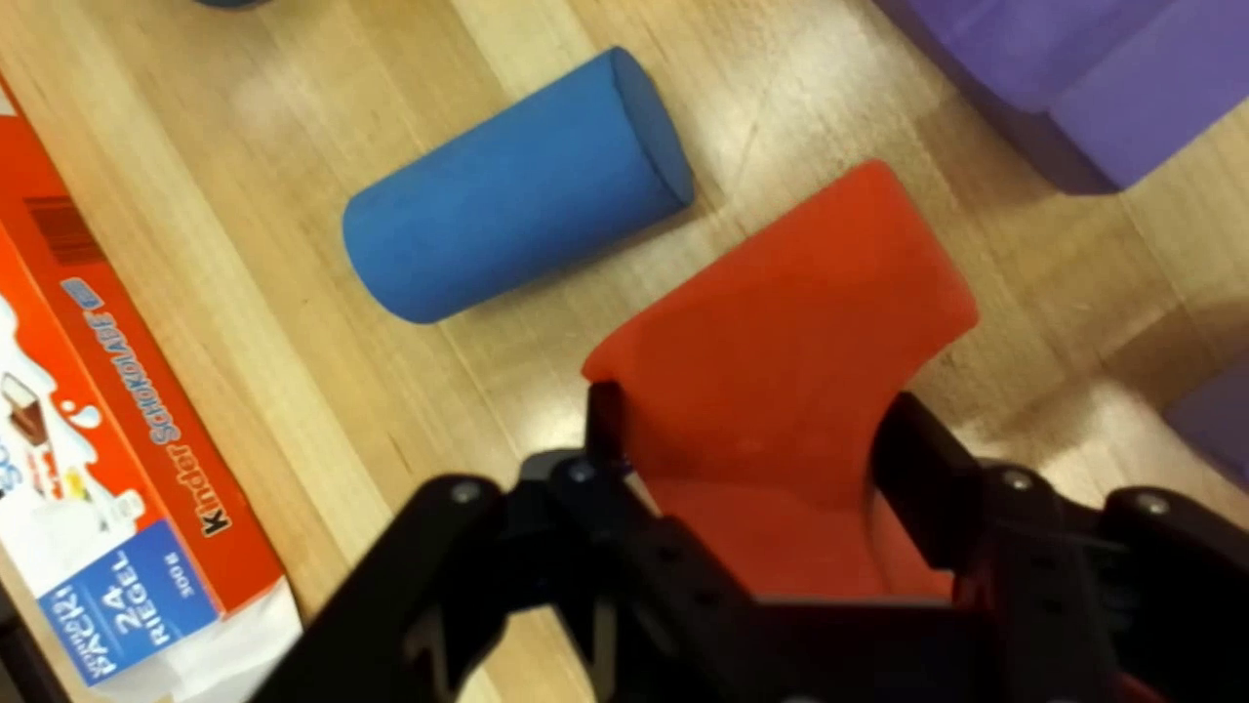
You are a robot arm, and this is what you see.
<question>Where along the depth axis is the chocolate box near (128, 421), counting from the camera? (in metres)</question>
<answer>0.219 metres</answer>
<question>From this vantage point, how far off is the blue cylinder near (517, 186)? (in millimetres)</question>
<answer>154 millimetres</answer>
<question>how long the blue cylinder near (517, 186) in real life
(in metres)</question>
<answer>0.082 metres</answer>
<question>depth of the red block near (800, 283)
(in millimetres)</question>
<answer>146 millimetres</answer>
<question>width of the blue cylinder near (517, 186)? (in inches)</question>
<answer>1.5 inches</answer>
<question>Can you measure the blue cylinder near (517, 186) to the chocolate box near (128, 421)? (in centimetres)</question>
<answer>15.6 centimetres</answer>
